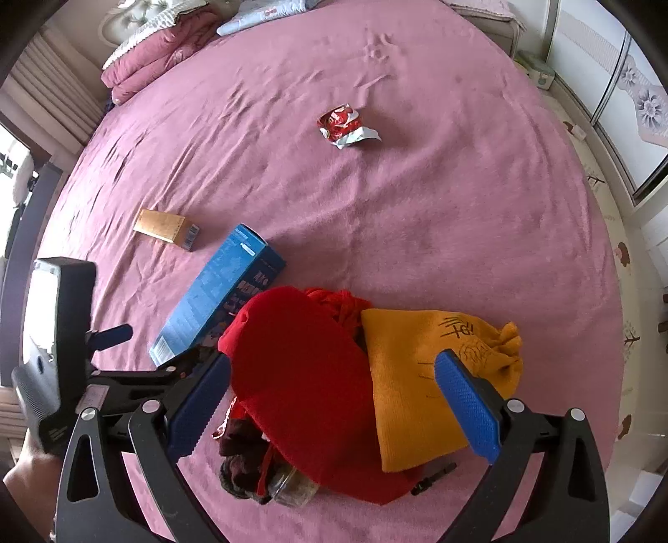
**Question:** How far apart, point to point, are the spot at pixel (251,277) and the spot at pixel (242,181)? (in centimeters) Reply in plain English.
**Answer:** Roughly 16.0 centimetres in a straight line.

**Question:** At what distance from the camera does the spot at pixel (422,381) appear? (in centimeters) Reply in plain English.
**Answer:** It's roughly 15.3 centimetres from the lens.

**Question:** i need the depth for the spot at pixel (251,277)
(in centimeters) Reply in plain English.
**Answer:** It's 22.9 centimetres away.

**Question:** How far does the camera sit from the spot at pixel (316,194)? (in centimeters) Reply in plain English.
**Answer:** 27.5 centimetres.

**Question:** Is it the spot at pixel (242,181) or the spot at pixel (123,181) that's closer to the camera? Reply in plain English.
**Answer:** The spot at pixel (242,181), I think.

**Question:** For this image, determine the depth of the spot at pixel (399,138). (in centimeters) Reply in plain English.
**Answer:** Approximately 27.3 centimetres.

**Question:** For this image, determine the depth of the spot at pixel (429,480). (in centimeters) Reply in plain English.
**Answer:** Depth: 15.4 centimetres.

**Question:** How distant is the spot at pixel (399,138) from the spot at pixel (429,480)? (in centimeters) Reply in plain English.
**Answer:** About 36.2 centimetres.

